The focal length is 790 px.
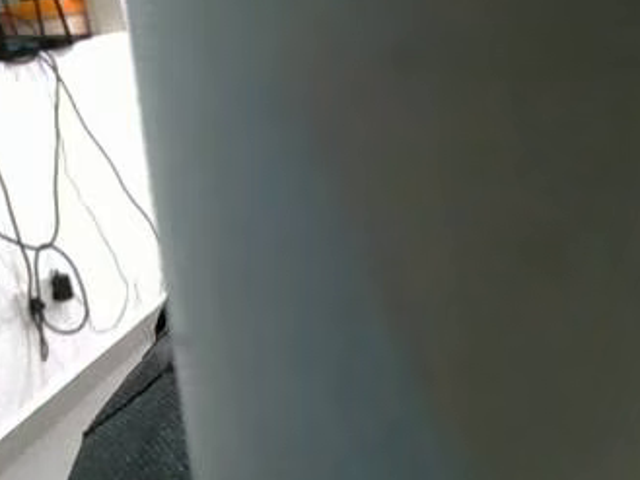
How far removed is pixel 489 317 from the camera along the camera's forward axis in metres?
0.07

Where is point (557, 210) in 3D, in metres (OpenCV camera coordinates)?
(0.020, -0.003, 0.065)

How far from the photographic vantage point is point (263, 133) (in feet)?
0.23

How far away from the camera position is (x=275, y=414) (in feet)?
0.27

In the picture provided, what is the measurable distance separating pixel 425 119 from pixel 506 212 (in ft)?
0.03

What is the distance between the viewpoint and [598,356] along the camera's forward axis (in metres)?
0.07

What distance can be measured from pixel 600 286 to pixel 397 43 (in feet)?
0.09

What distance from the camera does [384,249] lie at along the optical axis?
7.0cm

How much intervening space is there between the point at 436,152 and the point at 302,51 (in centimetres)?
1.4

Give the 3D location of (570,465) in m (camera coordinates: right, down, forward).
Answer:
(0.024, 0.021, 0.076)

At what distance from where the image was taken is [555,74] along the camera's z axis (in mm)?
61

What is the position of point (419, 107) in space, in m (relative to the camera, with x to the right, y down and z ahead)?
(0.008, -0.011, 0.064)

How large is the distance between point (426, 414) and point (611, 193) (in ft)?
0.09

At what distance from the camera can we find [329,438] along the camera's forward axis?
81 millimetres

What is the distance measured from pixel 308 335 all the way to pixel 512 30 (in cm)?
3.4

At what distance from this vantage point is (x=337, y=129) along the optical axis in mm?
67

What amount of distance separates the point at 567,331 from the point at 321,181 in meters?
0.03

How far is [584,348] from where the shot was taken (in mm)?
70
